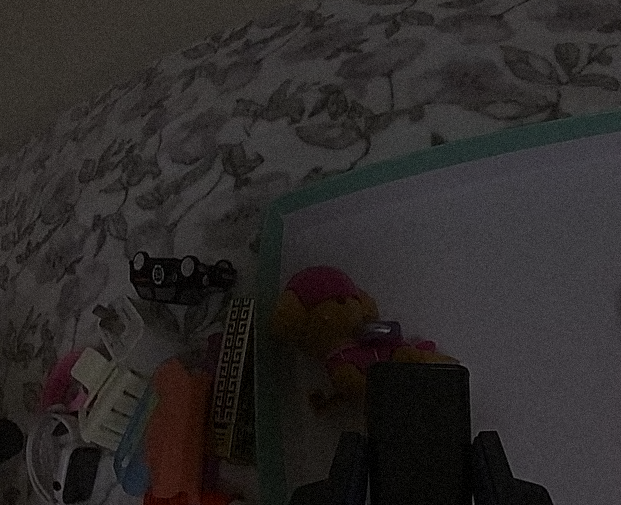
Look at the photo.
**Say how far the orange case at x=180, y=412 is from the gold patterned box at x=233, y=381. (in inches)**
1.2 inches

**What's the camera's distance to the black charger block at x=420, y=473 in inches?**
Maybe 4.1 inches.

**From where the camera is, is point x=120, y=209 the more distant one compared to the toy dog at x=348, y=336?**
Yes.

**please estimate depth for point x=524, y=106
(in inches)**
Around 9.6 inches.

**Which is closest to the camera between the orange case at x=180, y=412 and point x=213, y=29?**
Looks like the orange case at x=180, y=412.

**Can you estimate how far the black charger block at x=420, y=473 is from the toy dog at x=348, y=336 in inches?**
Just about 3.6 inches.

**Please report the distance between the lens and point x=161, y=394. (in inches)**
Estimated at 8.5 inches.

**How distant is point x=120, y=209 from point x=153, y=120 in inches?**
Looks like 4.5 inches.

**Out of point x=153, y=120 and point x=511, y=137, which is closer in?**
Point x=511, y=137 is closest.

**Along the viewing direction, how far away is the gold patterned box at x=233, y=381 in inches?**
It's about 8.4 inches away.

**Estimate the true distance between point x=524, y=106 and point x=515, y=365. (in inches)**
Around 6.1 inches.

